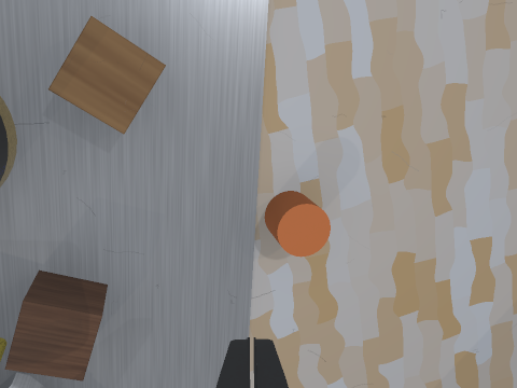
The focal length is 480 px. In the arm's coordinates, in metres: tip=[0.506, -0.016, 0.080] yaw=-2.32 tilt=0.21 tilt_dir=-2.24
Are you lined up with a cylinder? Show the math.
Cylinder: at (297, 223)
Going straight down, the gripper lands at: (201, 216)
Offset right in the picture: about 0.043 m
Offset up in the picture: about 0.001 m
Picture right, in the arm's axes = (cos(yaw), sin(yaw)) = (cos(-2.32), sin(-2.32)) = (-0.681, -0.732)
Picture up, in the arm's axes = (-sin(yaw), cos(yaw)) = (0.732, -0.681)
Move = offset right * picture right + offset up * picture up = 0.043 * (-0.681, -0.732) + 0.001 * (0.732, -0.681) = (-0.029, -0.032) m
Goal = tip + move = (0.506, -0.016) + (-0.029, -0.032) = (0.477, -0.048) m
Length of the move = sqrt((-0.029)^2 + (-0.032)^2) = 0.043 m
Lined up (within 0.02 m)? 0.043 >= 0.02, so no
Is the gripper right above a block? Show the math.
Block: at (107, 75)
Going straight down, the gripper lands at: (201, 216)
Offset right in the picture: about -0.038 m
Offset up in the picture: about 0.070 m
Picture right, in the arm's axes = (cos(yaw), sin(yaw)) = (cos(-2.32), sin(-2.32)) = (-0.681, -0.732)
Picture up, in the arm's axes = (-sin(yaw), cos(yaw)) = (0.732, -0.681)
Move = offset right * picture right + offset up * picture up = -0.038 * (-0.681, -0.732) + 0.070 * (0.732, -0.681) = (0.077, -0.020) m
Goal = tip + move = (0.506, -0.016) + (0.077, -0.020) = (0.583, -0.036) m
Length of the move = sqrt(0.077^2 + (-0.020)^2) = 0.080 m
Lined up (within 0.02 m)? 0.080 >= 0.02, so no
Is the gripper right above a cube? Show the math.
Cube: at (57, 327)
Going straight down, the gripper lands at: (201, 216)
Offset right in the picture: about -0.068 m
Offset up in the picture: about -0.034 m
Picture right, in the arm's axes = (cos(yaw), sin(yaw)) = (cos(-2.32), sin(-2.32)) = (-0.681, -0.732)
Picture up, in the arm's axes = (-sin(yaw), cos(yaw)) = (0.732, -0.681)
Move = offset right * picture right + offset up * picture up = -0.068 * (-0.681, -0.732) + (-0.034) * (0.732, -0.681) = (0.021, 0.073) m
Goal = tip + move = (0.506, -0.016) + (0.021, 0.073) = (0.527, 0.057) m
Length of the move = sqrt(0.021^2 + 0.073^2) = 0.076 m
Lined up (within 0.02 m)? 0.076 >= 0.02, so no
